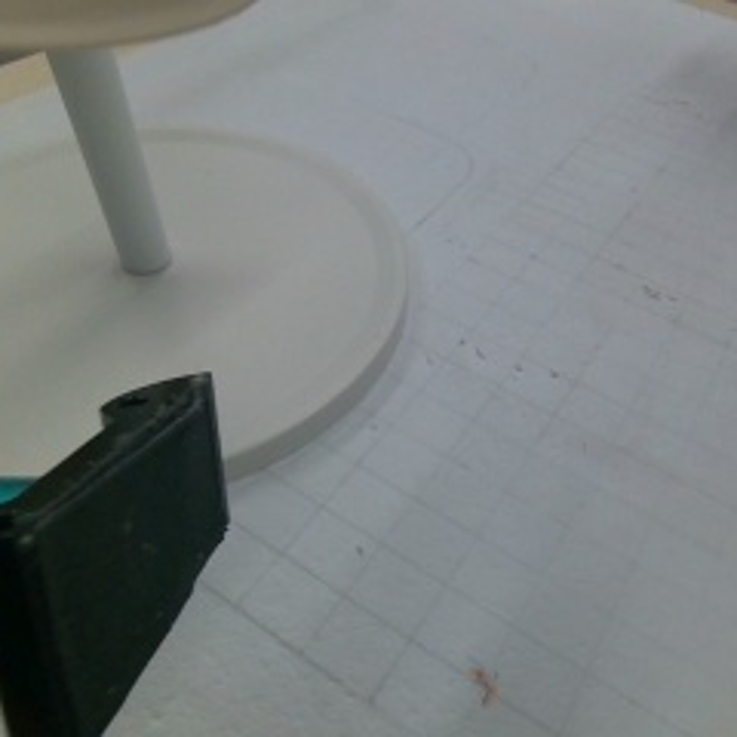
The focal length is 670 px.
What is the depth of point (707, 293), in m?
0.312
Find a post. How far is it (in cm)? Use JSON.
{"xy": [112, 170], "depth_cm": 22.9}
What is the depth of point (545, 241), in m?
0.323
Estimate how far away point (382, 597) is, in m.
0.197
